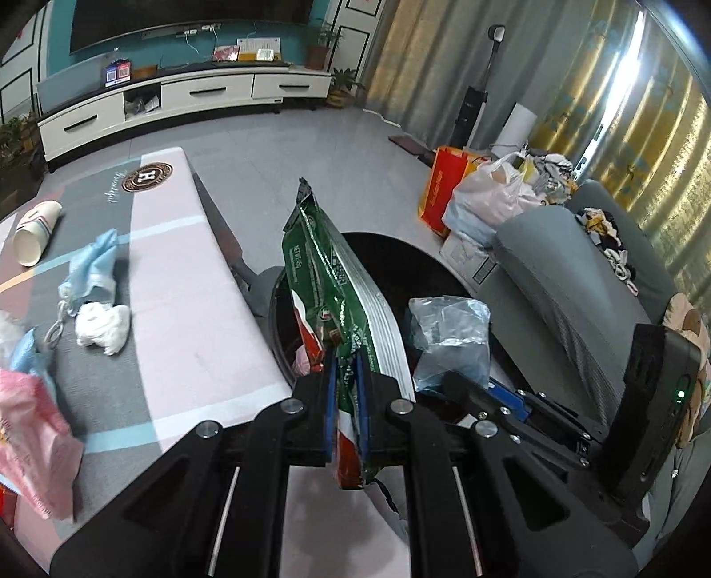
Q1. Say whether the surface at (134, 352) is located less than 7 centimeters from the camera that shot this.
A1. No

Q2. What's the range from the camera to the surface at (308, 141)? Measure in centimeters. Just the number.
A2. 140.7

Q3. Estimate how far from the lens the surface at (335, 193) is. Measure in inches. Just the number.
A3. 43.9

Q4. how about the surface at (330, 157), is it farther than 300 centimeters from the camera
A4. No

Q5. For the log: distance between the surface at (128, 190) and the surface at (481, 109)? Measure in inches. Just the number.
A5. 69.2

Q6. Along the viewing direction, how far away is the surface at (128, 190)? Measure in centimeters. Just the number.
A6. 27.2

